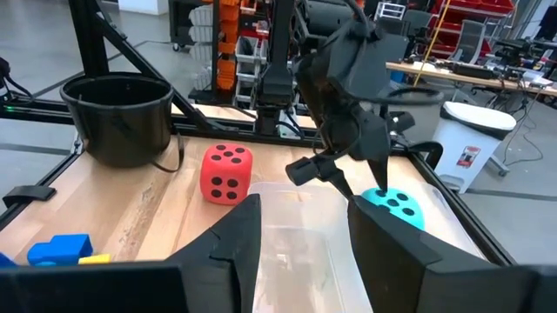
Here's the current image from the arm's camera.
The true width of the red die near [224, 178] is 8 centimeters.
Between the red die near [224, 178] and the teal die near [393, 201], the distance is 26 centimeters.
